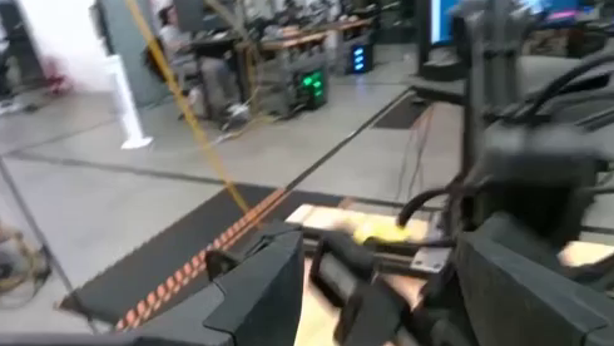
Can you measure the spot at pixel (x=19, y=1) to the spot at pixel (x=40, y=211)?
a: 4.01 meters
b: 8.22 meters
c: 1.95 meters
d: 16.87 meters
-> a: 4.01 meters
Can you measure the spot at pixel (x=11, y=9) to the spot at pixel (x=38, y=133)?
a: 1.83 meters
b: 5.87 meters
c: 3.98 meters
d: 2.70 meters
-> a: 1.83 meters
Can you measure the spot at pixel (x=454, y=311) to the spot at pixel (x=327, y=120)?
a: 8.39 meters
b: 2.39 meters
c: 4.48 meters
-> c: 4.48 meters
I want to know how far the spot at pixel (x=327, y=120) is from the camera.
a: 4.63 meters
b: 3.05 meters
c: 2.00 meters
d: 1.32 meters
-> a: 4.63 meters
